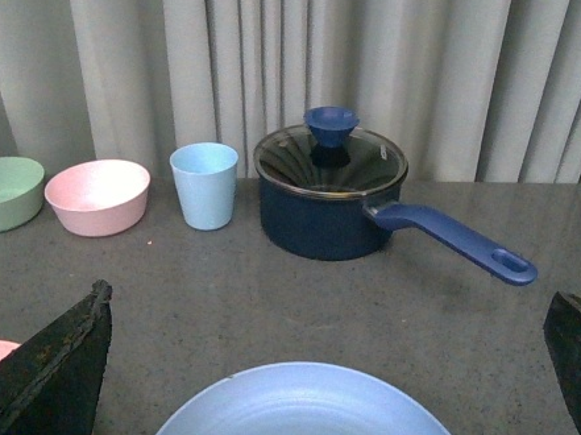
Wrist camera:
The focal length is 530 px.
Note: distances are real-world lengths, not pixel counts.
Query: Tell me the distance between pixel 510,291 and pixel 49,56. Tell me briefly.
Result: Somewhere around 60.9 cm.
Query: Pick the nearer of pixel 510,291 and pixel 567,210. Answer in a sentence.
Result: Pixel 510,291 is closer to the camera.
Query: Checking: how far is pixel 393,335 from my camera right now? Tell me briefly.
Result: 48.2 cm.
Query: What distance is pixel 25,169 from the camera at? Tell me briefly.
Result: 66.2 cm.
Query: Depth estimate for pixel 49,56, please. Answer in a sentence.
Result: It's roughly 64.8 cm from the lens.
Query: Checking: how far is pixel 351,265 from pixel 25,169? Tell me briefly.
Result: Looks like 43.0 cm.
